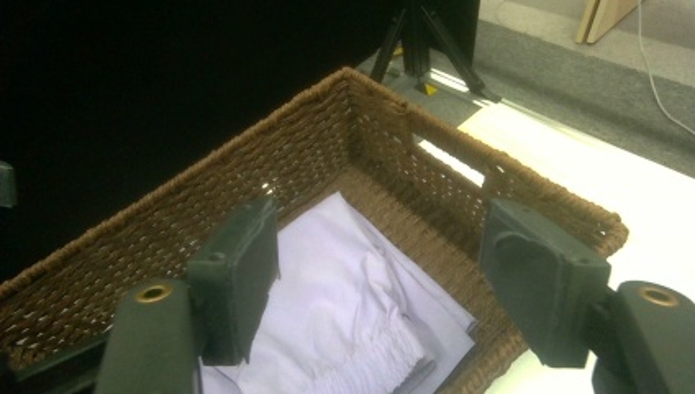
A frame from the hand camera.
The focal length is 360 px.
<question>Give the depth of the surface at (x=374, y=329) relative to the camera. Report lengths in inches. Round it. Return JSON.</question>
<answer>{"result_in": 11}</answer>
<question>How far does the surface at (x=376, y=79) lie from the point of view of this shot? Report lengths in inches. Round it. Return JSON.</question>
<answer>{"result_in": 54}</answer>
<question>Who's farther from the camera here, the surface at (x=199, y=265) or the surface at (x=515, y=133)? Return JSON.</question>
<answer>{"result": "surface at (x=515, y=133)"}</answer>
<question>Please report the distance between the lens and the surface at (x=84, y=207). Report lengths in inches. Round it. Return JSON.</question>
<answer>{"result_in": 37}</answer>
